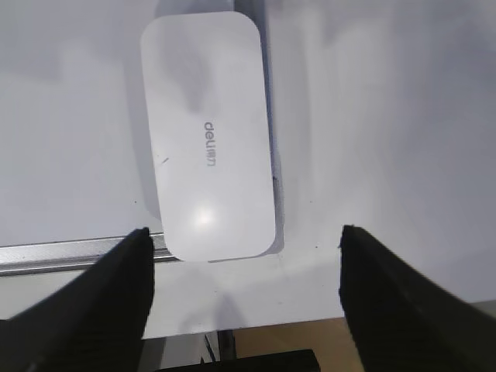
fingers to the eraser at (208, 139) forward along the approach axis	9.0 cm.
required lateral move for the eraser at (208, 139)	Left.
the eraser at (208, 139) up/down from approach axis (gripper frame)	0.6 cm up.
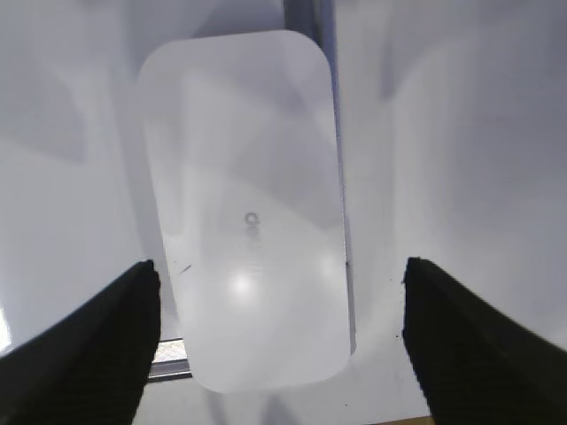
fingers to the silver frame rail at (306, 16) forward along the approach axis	7.9 cm.
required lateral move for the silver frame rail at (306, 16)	Right.
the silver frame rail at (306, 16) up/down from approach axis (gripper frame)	6.7 cm up.
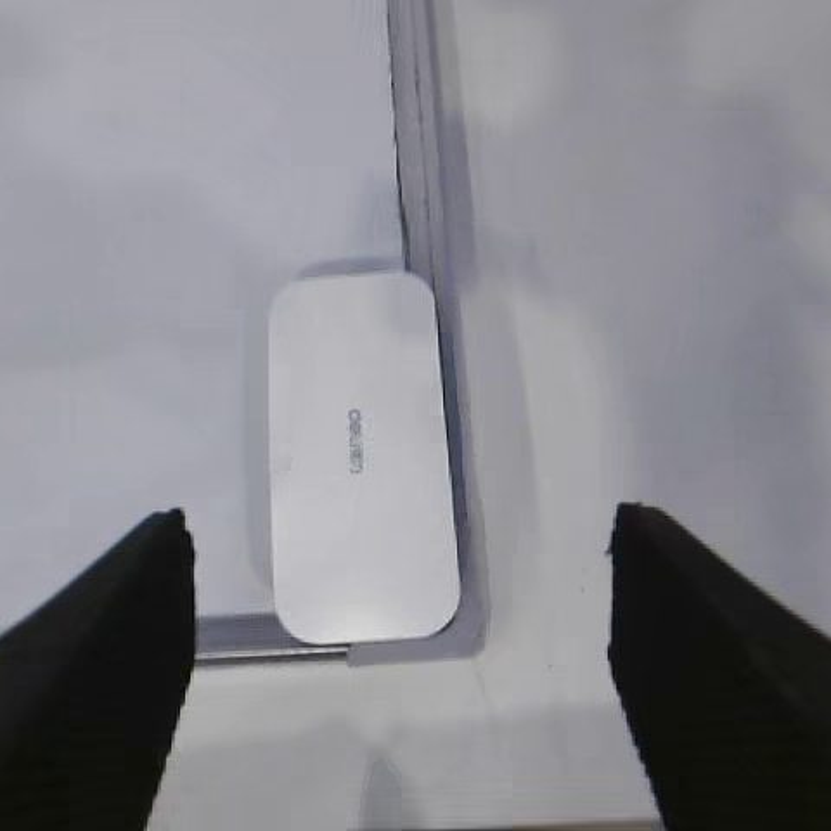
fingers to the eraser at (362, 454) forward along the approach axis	15.4 cm.
